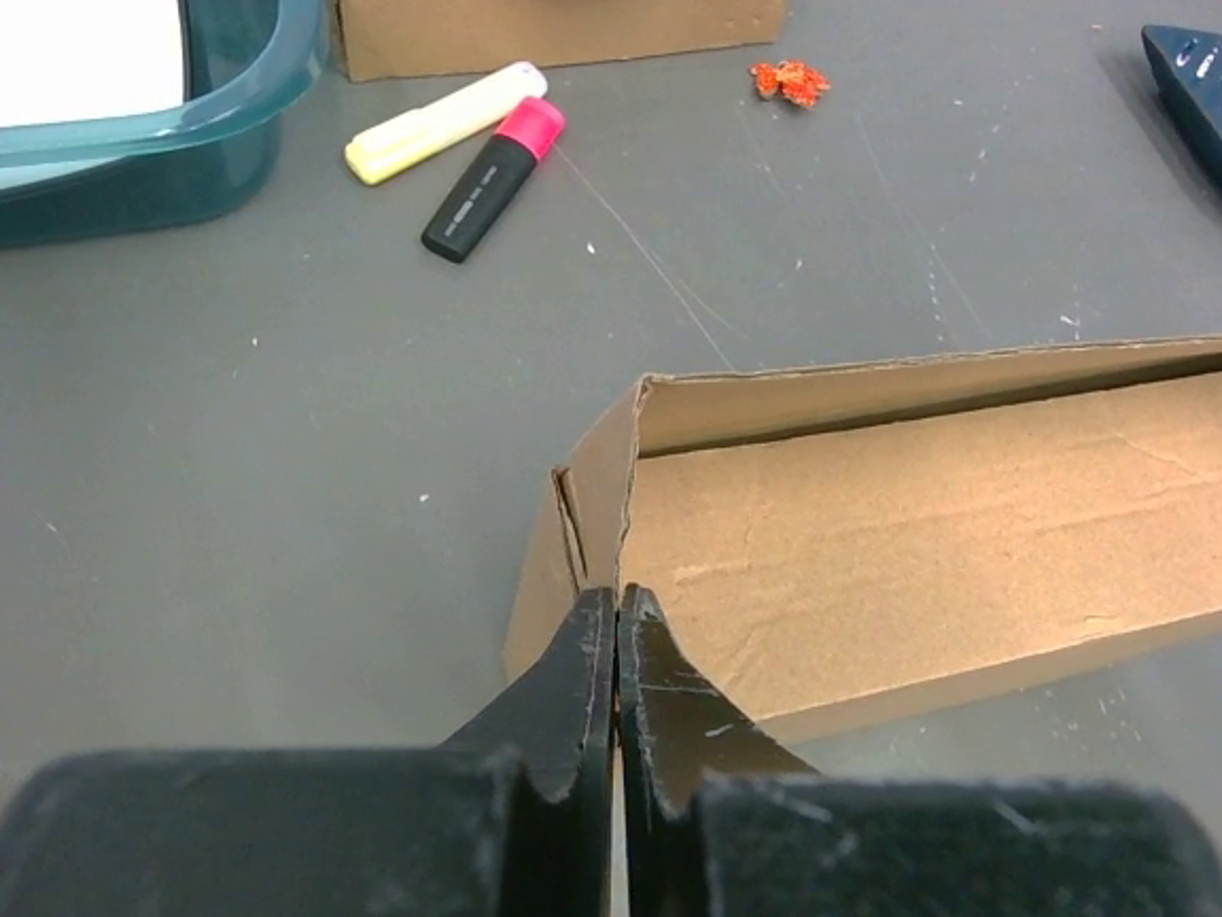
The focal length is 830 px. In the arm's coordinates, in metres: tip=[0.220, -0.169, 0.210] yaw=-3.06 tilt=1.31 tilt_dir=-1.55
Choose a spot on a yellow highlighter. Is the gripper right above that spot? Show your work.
Yellow highlighter: at (444, 124)
Going straight down, the gripper lands at: (521, 757)
Gap right in the image ≈ -0.058 m
Gap up in the image ≈ 0.307 m
Image right, in the arm's axes = (cos(yaw), sin(yaw)) = (cos(-3.06), sin(-3.06)) = (-0.997, -0.082)
Image up, in the arm's axes = (-sin(yaw), cos(yaw)) = (0.082, -0.997)
Move = gap right × image right + gap up × image up = -0.058 × (-0.997, -0.082) + 0.307 × (0.082, -0.997) = (0.083, -0.301) m
New position = tip + move = (0.220, -0.169) + (0.083, -0.301) = (0.303, -0.470) m
Distance to move = √(0.083² + (-0.301)²) = 0.312 m
Lined up (within 0.02 m)? 0.312 ≥ 0.02, so no
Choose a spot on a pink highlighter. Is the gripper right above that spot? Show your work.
Pink highlighter: at (493, 181)
Going straight down, the gripper lands at: (521, 757)
Gap right in the image ≈ -0.031 m
Gap up in the image ≈ 0.272 m
Image right, in the arm's axes = (cos(yaw), sin(yaw)) = (cos(-3.06), sin(-3.06)) = (-0.997, -0.082)
Image up, in the arm's axes = (-sin(yaw), cos(yaw)) = (0.082, -0.997)
Move = gap right × image right + gap up × image up = -0.031 × (-0.997, -0.082) + 0.272 × (0.082, -0.997) = (0.053, -0.269) m
New position = tip + move = (0.220, -0.169) + (0.053, -0.269) = (0.273, -0.438) m
Distance to move = √(0.053² + (-0.269)²) = 0.274 m
Lined up (within 0.02 m)? 0.274 ≥ 0.02, so no
